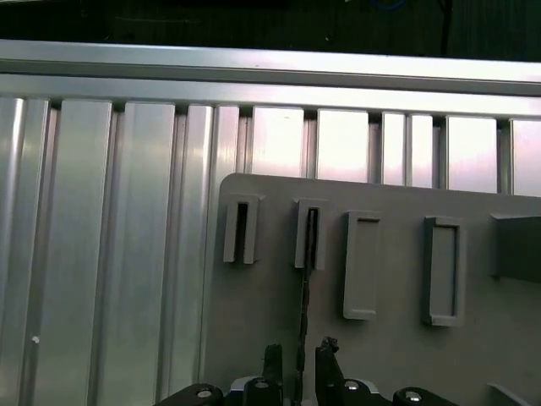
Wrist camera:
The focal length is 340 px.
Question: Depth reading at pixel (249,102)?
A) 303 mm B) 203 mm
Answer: B) 203 mm

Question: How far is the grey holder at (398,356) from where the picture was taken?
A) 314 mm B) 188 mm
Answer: B) 188 mm

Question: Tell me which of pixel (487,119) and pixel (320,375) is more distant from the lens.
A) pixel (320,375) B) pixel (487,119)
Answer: B) pixel (487,119)

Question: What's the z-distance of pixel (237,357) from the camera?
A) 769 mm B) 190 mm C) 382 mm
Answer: B) 190 mm

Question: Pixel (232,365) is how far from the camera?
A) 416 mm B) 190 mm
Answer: B) 190 mm

